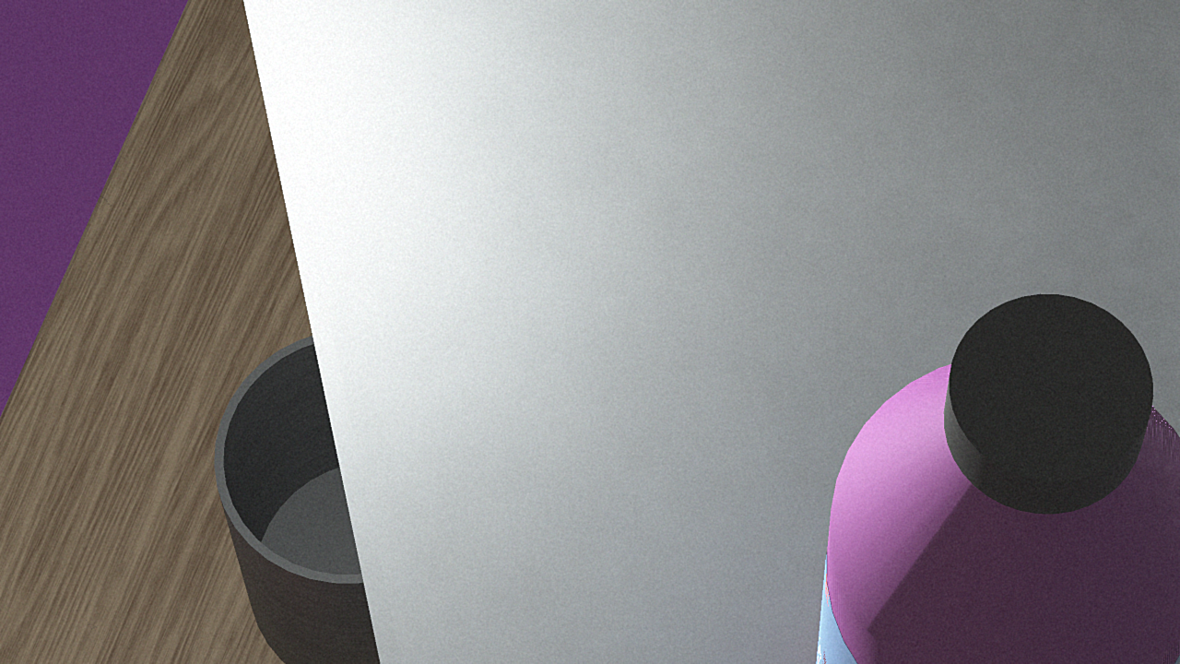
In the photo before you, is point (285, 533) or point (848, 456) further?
point (285, 533)

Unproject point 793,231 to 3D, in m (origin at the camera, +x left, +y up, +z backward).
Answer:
(-0.041, 0.020, -0.809)

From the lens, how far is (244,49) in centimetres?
149.5

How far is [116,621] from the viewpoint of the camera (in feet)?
4.606

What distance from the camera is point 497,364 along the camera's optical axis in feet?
2.619

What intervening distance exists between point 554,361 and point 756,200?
5.4 centimetres

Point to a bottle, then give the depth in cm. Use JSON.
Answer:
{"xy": [1011, 504], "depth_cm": 59.5}

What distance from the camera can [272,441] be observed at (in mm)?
1367

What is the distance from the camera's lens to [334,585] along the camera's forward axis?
1290 millimetres

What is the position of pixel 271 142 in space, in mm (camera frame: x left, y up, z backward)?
(117, 70, -1479)

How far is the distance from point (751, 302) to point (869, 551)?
0.177m

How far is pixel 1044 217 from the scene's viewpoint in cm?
80.9

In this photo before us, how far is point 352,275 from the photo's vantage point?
0.807 m

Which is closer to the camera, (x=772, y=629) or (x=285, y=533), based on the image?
(x=772, y=629)

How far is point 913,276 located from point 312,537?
2.079 feet

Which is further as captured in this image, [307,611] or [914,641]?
[307,611]

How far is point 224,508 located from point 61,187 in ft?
4.031

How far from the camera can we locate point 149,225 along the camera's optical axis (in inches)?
57.73
